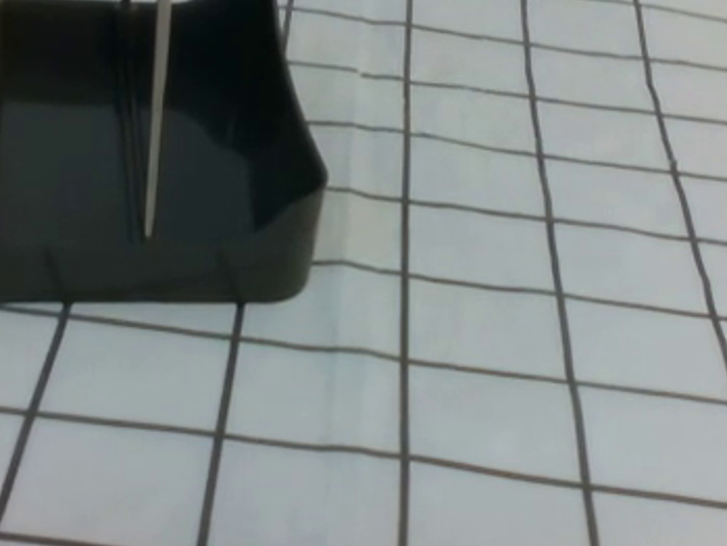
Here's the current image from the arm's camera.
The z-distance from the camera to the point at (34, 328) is 348 mm.
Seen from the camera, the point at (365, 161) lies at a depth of 437 mm.
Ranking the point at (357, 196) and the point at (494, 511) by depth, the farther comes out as the point at (357, 196).
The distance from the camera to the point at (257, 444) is 327 mm.
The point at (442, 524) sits 316 mm from the camera.
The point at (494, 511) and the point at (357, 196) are 135 mm apart.
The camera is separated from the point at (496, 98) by 481 mm.
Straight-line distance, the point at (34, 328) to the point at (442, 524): 125 mm.
